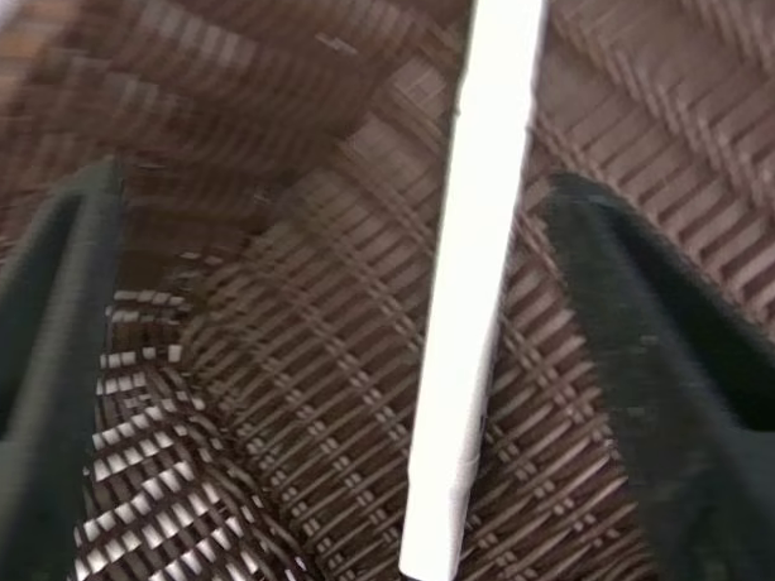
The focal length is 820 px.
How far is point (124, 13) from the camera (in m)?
0.171
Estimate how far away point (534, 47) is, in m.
0.201
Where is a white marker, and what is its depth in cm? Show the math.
Location: (512, 5)
Opposite edges: (433, 279), (501, 289)
Size in pixels = sqrt((501 - 433)**2 + (289 - 279)**2) = 69 px
Actual size ~ 1.7 cm
Depth = focal length * actual size / size in pixels = 820 * 1.7 / 69 = 20.2 cm
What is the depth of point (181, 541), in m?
0.223
